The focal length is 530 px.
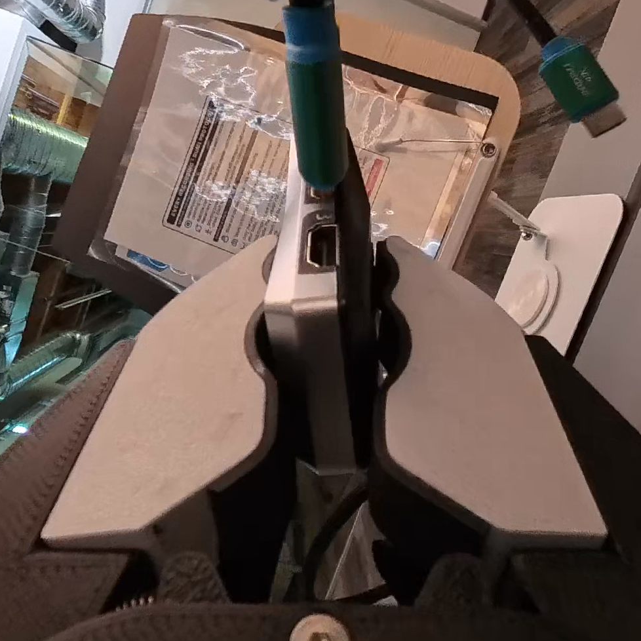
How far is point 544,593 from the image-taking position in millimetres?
59

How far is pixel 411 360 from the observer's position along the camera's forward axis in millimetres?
89

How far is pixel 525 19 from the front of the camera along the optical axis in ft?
0.599

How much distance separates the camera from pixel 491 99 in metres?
0.411

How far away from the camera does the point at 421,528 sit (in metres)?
0.072

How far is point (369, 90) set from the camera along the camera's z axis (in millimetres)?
438

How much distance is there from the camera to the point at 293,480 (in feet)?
0.295
